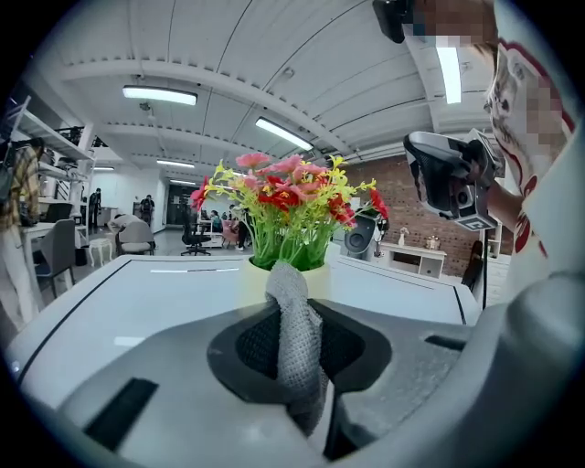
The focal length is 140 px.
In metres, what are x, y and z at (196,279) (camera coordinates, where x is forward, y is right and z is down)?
(0.236, -0.197, 0.094)

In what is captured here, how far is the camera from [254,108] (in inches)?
77.17

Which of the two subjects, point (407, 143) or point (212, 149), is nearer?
point (407, 143)

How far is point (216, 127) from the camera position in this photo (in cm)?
245.6

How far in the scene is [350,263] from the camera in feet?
1.60

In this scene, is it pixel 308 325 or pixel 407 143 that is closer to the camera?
pixel 308 325

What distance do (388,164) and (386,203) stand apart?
86.8 centimetres

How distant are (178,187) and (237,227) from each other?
2.99m

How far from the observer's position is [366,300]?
22.6cm

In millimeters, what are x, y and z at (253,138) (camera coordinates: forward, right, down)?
(2999, -1014, -2357)

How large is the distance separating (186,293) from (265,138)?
12.316 ft

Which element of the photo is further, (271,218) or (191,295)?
(191,295)

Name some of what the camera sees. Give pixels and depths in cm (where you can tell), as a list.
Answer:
- flower pot (318, 282): 14.3 cm
- grey woven cloth (295, 339)

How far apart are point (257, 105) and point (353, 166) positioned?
253.1cm

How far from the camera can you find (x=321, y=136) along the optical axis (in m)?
2.47

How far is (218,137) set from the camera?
112.93 inches

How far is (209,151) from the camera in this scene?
3.56 metres

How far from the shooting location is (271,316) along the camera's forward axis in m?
0.08
